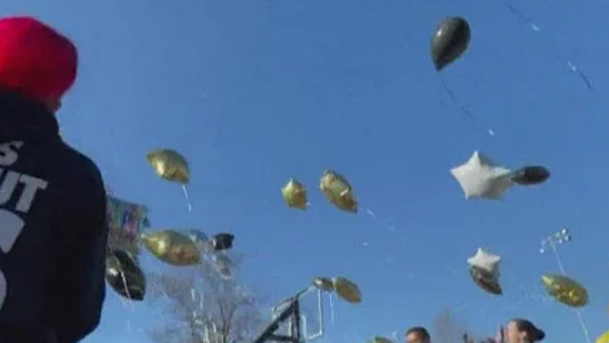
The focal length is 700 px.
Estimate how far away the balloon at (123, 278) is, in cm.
528.9
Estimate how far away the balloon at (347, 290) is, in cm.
814.8
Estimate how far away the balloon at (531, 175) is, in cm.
631.2
